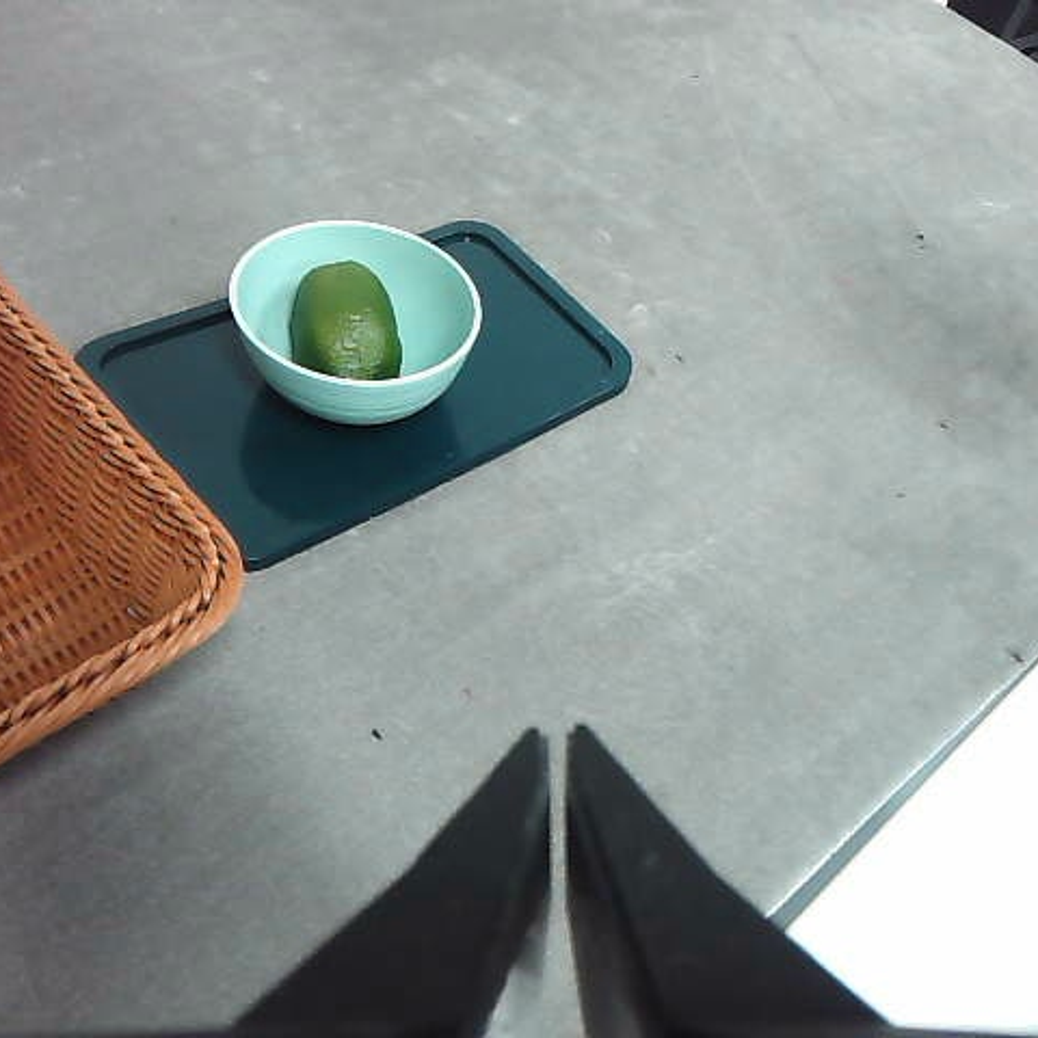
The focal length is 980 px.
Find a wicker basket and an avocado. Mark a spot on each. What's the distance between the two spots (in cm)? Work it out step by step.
Wicker basket: pixel (74, 567), depth ≈ 41.6 cm
Avocado: pixel (342, 329), depth ≈ 47.6 cm
Difference in the image plane ≈ 15.0 cm
Depth difference = 47.6 - 41.6 = 6.0 cm
Straight-line distance = √(difference in the image plane² + depth difference²) = √(15.0² + 6.0²) = 16.2 cm
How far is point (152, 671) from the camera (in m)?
0.34
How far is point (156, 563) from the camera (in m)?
0.40
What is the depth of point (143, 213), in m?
0.58
